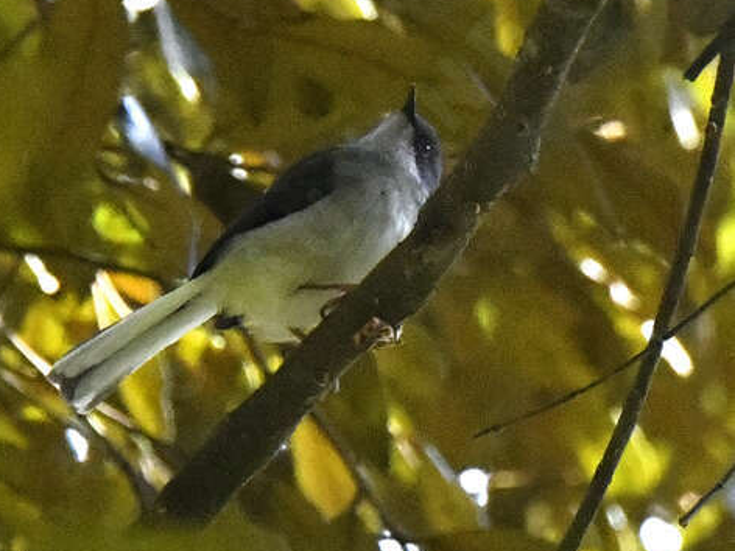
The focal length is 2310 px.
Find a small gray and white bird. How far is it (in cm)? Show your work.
Position in the image: (281, 254)
Endpoints: (66, 397), (439, 145)
Apparent size = sqrt((439 - 66)^2 + (397 - 145)^2) = 450 px
Physical size: about 11.0 cm
Depth = focal length * physical size / apparent size = 2310 * 11.0 / 450 = 56.5 cm
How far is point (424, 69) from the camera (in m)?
0.423
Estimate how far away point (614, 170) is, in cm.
46.8
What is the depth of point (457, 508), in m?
0.450
